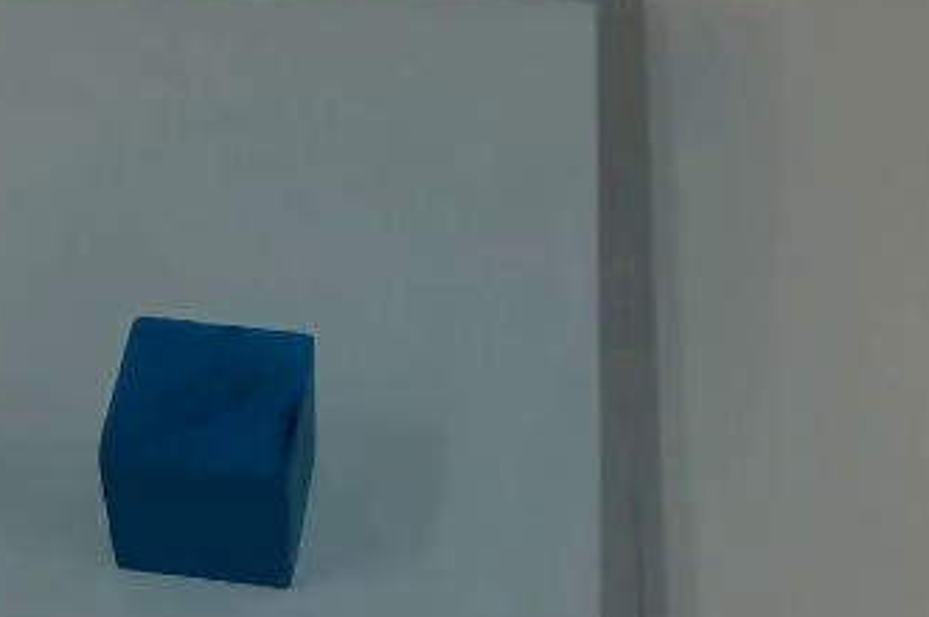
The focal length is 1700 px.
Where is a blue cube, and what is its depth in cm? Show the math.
Pixel: (209, 450)
Edges: (193, 576), (220, 325)
Size in pixels = sqrt((220 - 193)^2 + (576 - 325)^2) = 252 px
Physical size ≈ 6.8 cm
Distance = focal length * physical size / size in pixels = 1700 * 6.8 / 252 = 45.9 cm
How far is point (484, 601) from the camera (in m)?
0.458
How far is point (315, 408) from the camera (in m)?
0.461
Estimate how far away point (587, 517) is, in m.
0.475
